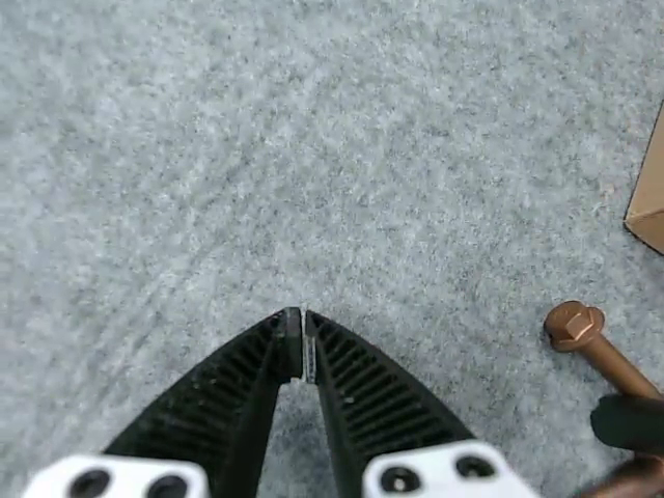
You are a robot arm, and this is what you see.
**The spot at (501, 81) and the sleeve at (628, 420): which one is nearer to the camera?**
The sleeve at (628, 420)

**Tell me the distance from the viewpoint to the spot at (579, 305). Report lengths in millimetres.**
159 mm

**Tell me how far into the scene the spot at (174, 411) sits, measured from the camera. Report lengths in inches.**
3.5 in

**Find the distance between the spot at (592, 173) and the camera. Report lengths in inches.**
7.3 in

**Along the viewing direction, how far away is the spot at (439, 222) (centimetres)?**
17.2 cm

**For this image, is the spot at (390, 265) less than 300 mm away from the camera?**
Yes

